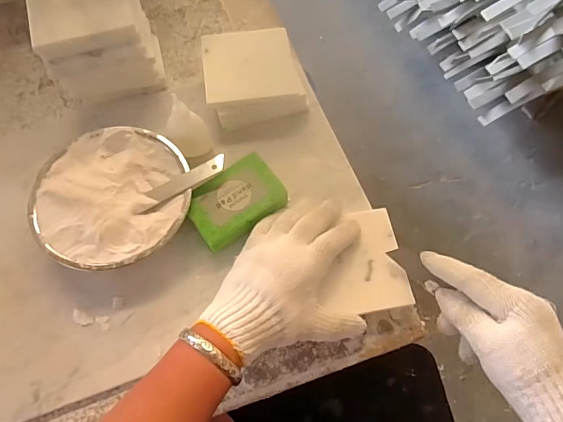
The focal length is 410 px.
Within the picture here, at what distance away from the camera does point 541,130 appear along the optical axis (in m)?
1.553

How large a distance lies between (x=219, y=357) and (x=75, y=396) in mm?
156

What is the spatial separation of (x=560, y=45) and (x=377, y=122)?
1.921 feet

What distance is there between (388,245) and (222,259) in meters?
0.166

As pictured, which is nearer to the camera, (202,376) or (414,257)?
(202,376)

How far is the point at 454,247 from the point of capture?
1.315 m

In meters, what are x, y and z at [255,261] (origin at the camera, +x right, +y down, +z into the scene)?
(-0.023, 0.045, 0.364)

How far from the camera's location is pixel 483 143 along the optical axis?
1.391 metres

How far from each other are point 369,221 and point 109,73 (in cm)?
31.8

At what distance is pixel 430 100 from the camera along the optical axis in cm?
147.6

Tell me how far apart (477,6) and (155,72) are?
1170mm

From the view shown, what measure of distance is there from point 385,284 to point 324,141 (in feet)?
0.581

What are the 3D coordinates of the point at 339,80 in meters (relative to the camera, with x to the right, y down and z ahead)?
(0.227, -0.514, 1.616)

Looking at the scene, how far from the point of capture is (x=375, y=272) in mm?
397

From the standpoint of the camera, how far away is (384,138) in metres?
1.517

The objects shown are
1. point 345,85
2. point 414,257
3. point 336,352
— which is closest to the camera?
point 336,352

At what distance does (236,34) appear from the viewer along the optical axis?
0.487 meters

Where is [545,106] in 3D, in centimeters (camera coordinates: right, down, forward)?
(95.9, -38.0, 149.5)

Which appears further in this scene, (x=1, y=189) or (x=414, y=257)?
(x=414, y=257)

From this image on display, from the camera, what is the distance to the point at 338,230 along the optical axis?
15.25 inches

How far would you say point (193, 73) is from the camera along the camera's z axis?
1.707ft

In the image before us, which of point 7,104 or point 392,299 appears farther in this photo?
point 7,104

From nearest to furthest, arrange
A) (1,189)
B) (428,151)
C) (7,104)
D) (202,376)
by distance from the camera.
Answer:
1. (202,376)
2. (1,189)
3. (7,104)
4. (428,151)
